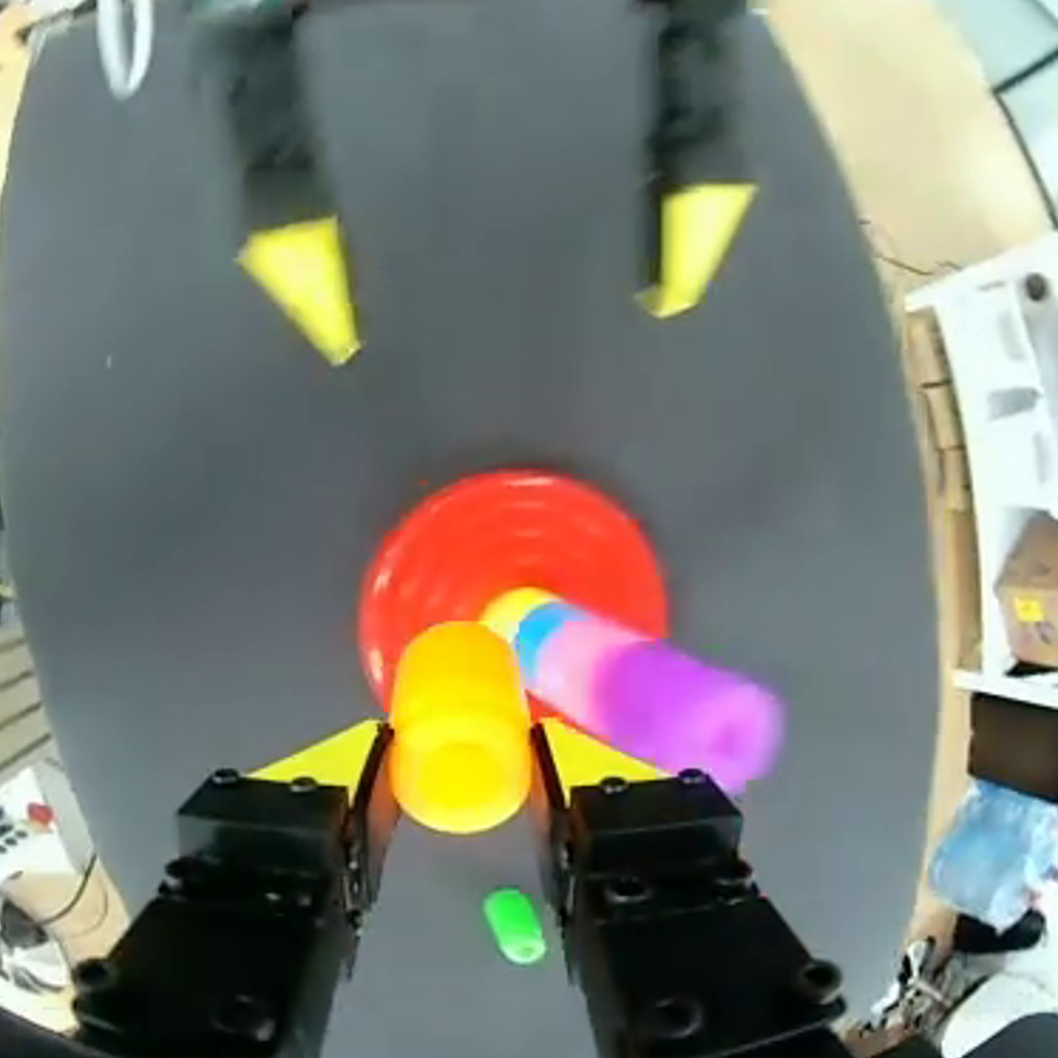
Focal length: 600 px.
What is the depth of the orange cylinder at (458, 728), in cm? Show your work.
Physical span ~ 2.4 cm
Edge pixels: (392, 728), (529, 728)
Span in pixels = 529 - 392 = 137 px
Distance from the camera = focal length * physical span / span in pixels = 600 * 2.4 / 137 = 10.5 cm
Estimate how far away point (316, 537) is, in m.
0.321
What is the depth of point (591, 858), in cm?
6.9
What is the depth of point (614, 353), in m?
0.357
